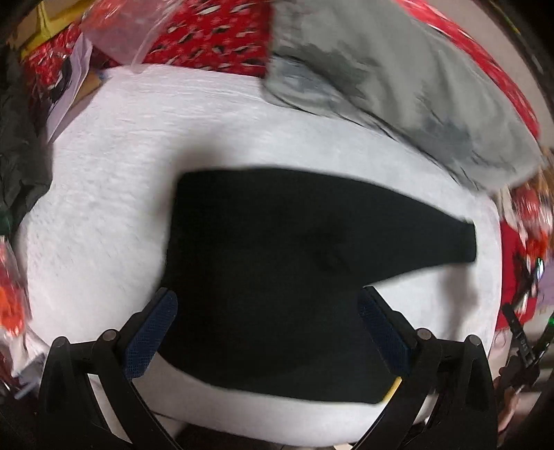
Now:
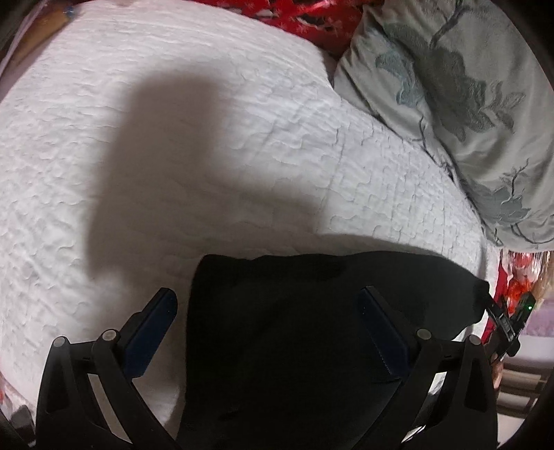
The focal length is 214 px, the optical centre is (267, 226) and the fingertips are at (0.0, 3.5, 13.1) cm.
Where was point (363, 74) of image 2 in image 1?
[274, 84]
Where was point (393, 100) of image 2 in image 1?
[298, 92]
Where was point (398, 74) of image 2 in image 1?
[294, 75]
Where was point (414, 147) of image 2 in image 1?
[333, 118]
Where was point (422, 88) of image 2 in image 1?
[318, 76]
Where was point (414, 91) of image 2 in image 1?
[313, 81]
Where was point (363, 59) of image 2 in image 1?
[272, 75]
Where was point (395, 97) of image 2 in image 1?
[299, 90]
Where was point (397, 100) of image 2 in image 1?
[301, 91]
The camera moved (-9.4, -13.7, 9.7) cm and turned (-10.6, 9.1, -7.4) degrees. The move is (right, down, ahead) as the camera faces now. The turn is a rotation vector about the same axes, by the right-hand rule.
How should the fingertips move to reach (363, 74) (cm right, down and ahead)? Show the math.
Match in image 1: (274, 84)
Lens distortion: too large to triangulate
Estimated depth ≈ 16.1 cm
Right of the camera ≈ 9.7 cm
Down from the camera ≈ -15.5 cm
From the fingertips = (right, down, depth) − fingertips = (9.7, -15.5, 16.1) − (0.0, 3.5, 13.1) = (9.7, -19.0, 3.0) cm
Between the fingers? no
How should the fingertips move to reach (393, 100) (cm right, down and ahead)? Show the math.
Match in image 1: (298, 92)
Lens distortion: too large to triangulate
Estimated depth ≈ 16.8 cm
Right of the camera ≈ 13.3 cm
Down from the camera ≈ -13.3 cm
From the fingertips = (right, down, depth) − fingertips = (13.3, -13.3, 16.8) − (0.0, 3.5, 13.1) = (13.3, -16.8, 3.7) cm
Between the fingers? no
